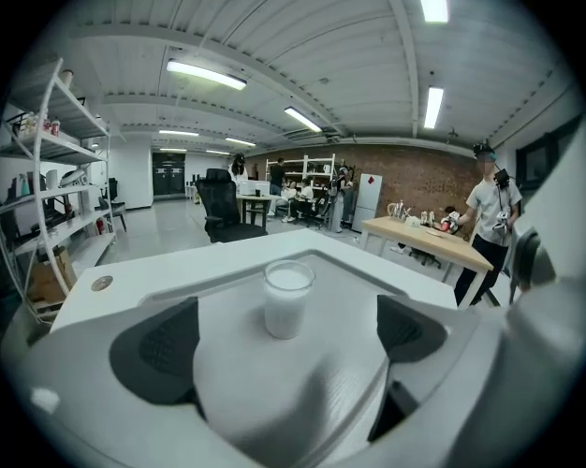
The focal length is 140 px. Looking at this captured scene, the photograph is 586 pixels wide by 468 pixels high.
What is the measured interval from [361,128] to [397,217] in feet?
9.399

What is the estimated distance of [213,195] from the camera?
1.213 meters

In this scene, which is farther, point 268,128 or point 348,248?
point 268,128

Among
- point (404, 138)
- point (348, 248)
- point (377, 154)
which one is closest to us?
point (348, 248)

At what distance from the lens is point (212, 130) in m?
3.469

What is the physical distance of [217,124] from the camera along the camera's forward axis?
308.3 cm

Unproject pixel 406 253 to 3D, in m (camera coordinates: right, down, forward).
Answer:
(1.984, 0.342, 2.062)

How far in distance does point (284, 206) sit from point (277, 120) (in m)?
2.189

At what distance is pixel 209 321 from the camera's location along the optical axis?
0.136m

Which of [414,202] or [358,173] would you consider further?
[358,173]

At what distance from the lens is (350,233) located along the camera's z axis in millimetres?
2927

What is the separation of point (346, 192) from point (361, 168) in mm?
882

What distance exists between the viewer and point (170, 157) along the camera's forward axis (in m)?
3.779

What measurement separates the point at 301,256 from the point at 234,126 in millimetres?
4659

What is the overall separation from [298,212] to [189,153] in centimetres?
464.4

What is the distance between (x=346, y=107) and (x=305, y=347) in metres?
3.198

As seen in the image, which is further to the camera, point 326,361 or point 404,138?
point 404,138

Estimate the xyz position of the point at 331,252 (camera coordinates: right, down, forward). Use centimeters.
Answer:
(10.5, 5.0, 37.2)

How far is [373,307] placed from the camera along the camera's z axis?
174mm

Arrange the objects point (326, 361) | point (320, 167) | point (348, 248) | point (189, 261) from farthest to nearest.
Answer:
point (320, 167) > point (348, 248) > point (189, 261) > point (326, 361)

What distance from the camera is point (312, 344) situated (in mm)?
127

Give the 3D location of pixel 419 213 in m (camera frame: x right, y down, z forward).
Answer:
(2.735, -0.428, 2.419)

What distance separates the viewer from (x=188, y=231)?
232.2 centimetres
